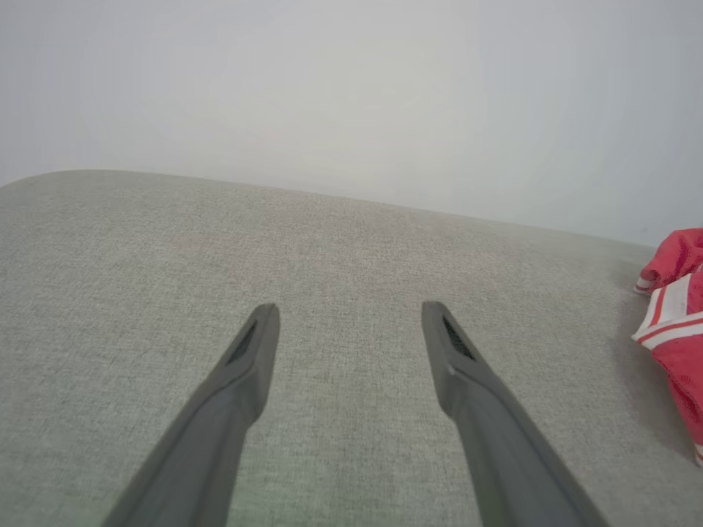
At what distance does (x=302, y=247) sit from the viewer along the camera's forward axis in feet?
0.931

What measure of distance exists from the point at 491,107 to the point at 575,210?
0.242m

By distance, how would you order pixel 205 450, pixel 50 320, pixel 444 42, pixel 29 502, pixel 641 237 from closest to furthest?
pixel 205 450 < pixel 29 502 < pixel 50 320 < pixel 444 42 < pixel 641 237

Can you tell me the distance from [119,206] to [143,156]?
0.854 feet

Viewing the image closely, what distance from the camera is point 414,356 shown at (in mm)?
203

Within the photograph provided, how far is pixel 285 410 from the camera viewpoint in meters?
0.171

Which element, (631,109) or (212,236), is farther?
(631,109)

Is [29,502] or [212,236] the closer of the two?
[29,502]

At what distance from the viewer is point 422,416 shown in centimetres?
17.6

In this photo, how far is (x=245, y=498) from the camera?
0.468ft

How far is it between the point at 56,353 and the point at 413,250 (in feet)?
0.789

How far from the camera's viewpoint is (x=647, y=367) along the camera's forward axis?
0.221 m

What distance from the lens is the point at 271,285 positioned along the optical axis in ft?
0.790

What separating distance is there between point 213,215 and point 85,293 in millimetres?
122

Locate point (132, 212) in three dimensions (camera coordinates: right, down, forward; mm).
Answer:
(-188, -44, 306)

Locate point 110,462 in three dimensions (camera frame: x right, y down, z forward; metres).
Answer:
(-0.098, 0.082, 0.146)

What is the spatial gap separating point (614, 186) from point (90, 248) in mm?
697

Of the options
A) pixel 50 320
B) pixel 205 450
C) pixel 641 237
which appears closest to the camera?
pixel 205 450

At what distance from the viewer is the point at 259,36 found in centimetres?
43.6

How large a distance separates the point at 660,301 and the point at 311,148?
17.20 inches

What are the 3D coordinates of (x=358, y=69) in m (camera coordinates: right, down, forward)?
(0.009, -0.252, 0.460)

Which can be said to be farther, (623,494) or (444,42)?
(444,42)

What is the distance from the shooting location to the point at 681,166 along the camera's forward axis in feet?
1.799
